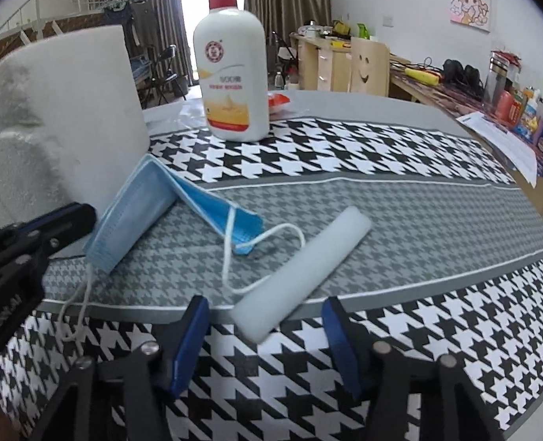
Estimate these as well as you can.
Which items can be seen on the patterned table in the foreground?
A pale stick-like block, a blue face mask, a white bottle and a large whitish object
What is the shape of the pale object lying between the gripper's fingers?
A long, narrow rectangular block
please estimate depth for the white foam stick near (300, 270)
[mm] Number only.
131
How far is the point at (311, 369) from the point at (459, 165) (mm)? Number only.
295
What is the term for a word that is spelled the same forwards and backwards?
Such a word is called a palindrome.
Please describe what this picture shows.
A black gripper is positioned over a table with a black, white and grey patterned surface, on which lie a pale stick-like block, a blue face mask and a white bottle, with a cluttered room behind.
